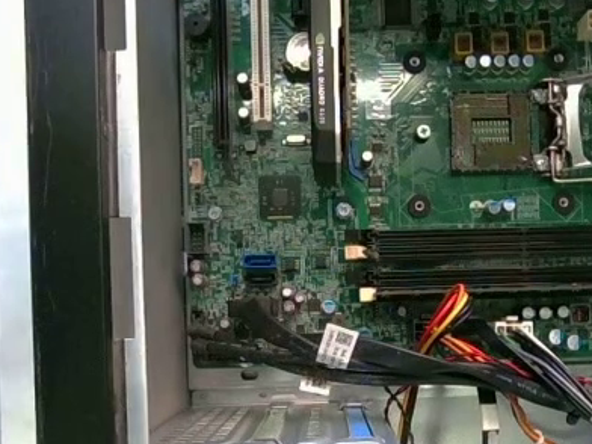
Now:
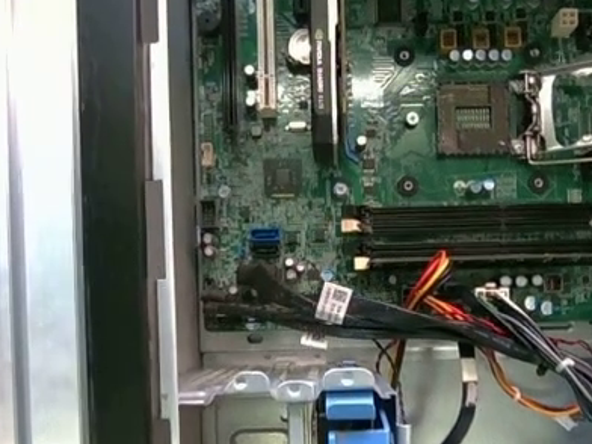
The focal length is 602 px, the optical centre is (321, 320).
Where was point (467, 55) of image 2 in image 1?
[484, 61]
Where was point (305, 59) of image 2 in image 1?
[305, 66]
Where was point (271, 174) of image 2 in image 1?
[266, 193]
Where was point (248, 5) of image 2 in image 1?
[241, 6]
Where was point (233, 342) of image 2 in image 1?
[225, 378]
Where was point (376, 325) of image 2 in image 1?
[385, 370]
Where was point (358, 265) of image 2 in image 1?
[364, 296]
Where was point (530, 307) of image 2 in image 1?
[555, 341]
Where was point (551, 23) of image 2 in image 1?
[578, 25]
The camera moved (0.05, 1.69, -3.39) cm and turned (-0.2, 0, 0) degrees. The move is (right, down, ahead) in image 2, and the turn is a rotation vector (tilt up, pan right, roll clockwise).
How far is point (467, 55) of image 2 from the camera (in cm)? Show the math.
Match in image 1: (484, 61)
Lens distortion: small
Corrected for the turn = (484, 61) rotated by (0.2, 0, 0) degrees = (484, 59)
Parallax in x = 484 − 467 = 17 px
Pixels from centre = 484 − 321 = 163 px
Depth = (focal length × move right − pixels from centre × move ahead) ÷ parallax = (602 × 0.05 − 163 × (-3.39)) ÷ 17 = (30.1 − (-552.57)) ÷ 17 = 582.67 ÷ 17 = 34.3 cm
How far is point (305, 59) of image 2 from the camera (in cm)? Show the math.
Match in image 1: (305, 66)
Lens distortion: small
Corrected for the turn = (305, 66) rotated by (0.2, 0, 0) degrees = (305, 64)
Parallax in y = 64 − 59 = 5 px, too small to triangulate
Estimated depth ≈ 33.6 cm
